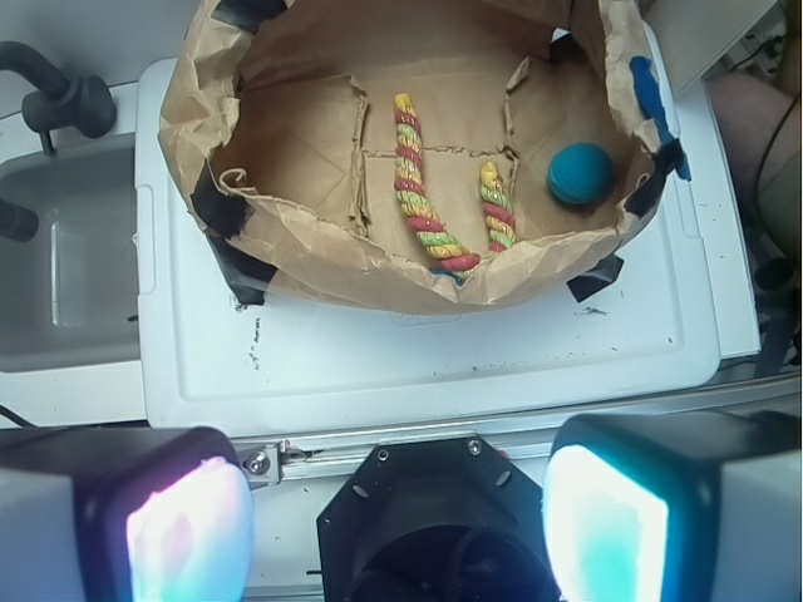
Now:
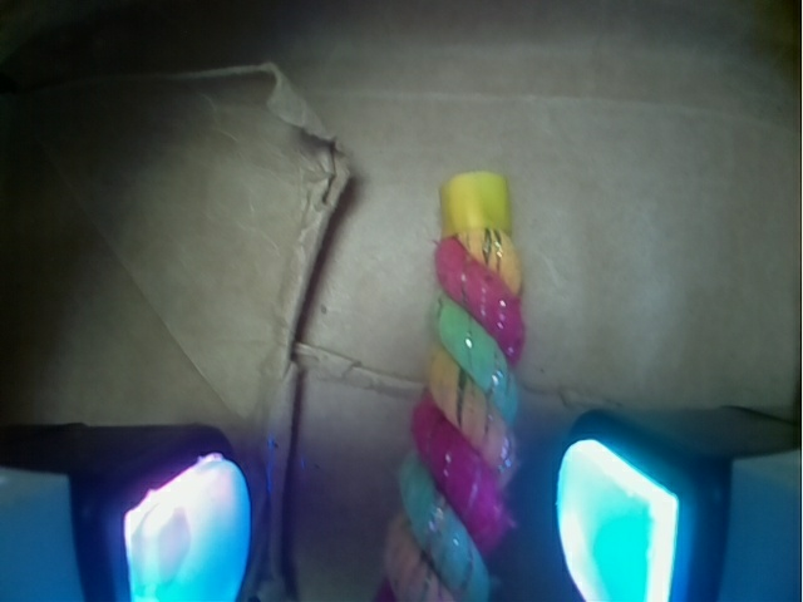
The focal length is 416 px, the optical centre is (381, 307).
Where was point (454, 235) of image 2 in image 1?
[398, 109]
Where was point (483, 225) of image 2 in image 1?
[405, 104]
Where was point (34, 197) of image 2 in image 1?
[261, 124]
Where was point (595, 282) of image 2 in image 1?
[439, 120]
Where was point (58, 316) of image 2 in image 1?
[277, 158]
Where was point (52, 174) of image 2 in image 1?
[268, 116]
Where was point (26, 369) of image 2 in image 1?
[266, 177]
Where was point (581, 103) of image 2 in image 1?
[428, 76]
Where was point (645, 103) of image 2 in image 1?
[445, 73]
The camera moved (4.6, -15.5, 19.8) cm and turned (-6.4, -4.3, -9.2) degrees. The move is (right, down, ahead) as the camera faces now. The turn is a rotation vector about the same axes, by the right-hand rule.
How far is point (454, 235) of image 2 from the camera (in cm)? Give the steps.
Match in image 1: (398, 109)
Lens distortion: small
With the camera's turn undone = (398, 109) rotated by (6.4, 4.3, 9.2) degrees = (469, 55)
Parallax in y = 55 - 235 = -180 px
Pixels from centre = 55 - 307 = -252 px
Depth = (focal length * move down - pixels from centre * move ahead) / parallax = (416 * (-15.5) - (-252) * 19.8) / (-180) = (-6448 - (-4989.6)) / (-180) = -1458.4 / (-180) = 8.1 cm
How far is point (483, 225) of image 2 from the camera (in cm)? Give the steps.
Match in image 1: (405, 104)
Lens distortion: small
With the camera's turn undone = (405, 104) rotated by (6.4, 4.3, 9.2) degrees = (478, 50)
Parallax in y = 50 - 225 = -175 px
Pixels from centre = 50 - 307 = -257 px
Depth = (focal length * move down - pixels from centre * move ahead) / parallax = (416 * (-15.5) - (-257) * 19.8) / (-175) = (-6448 - (-5088.6)) / (-175) = -1359.4 / (-175) = 7.8 cm
